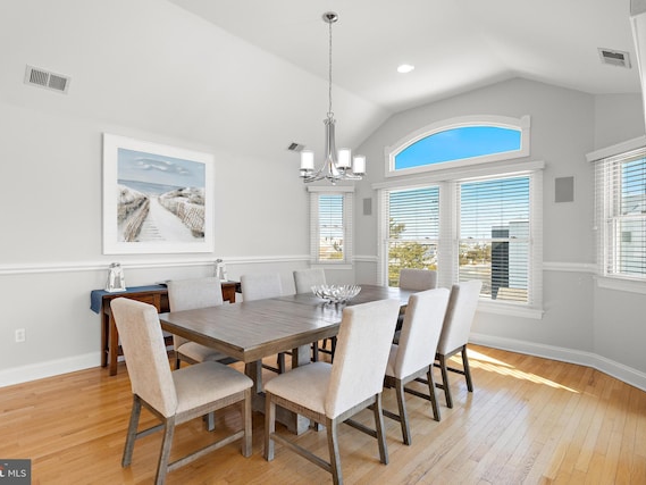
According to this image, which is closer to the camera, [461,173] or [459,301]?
[459,301]

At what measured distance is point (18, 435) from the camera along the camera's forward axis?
2403mm

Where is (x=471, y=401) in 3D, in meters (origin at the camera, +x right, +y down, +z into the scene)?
(1.22, 1.30, 3.02)

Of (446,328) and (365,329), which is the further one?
(446,328)

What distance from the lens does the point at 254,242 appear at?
206 inches

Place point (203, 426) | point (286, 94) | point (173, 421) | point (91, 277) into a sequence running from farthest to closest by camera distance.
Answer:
point (286, 94) → point (91, 277) → point (203, 426) → point (173, 421)

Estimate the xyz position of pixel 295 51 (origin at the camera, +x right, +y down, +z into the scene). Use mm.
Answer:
(-285, -1980, 3788)

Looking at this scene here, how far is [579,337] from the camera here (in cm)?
397

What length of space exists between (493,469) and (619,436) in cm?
109

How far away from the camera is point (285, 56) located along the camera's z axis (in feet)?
12.8

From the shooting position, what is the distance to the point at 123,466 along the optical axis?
2070 mm

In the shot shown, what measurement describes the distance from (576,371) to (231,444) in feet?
11.3

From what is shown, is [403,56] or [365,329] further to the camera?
[403,56]

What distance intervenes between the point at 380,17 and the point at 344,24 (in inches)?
12.6

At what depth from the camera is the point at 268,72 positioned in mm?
4047

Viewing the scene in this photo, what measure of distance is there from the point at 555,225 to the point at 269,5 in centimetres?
368

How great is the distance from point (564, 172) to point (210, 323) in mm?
3982

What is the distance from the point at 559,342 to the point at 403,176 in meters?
2.85

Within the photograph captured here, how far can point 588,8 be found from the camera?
2.35 m

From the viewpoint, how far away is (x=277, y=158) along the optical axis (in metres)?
5.41

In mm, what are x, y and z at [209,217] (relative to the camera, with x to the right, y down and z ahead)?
(-1457, -319, 4650)

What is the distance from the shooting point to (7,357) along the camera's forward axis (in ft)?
10.6

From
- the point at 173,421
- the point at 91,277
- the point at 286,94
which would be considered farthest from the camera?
the point at 286,94
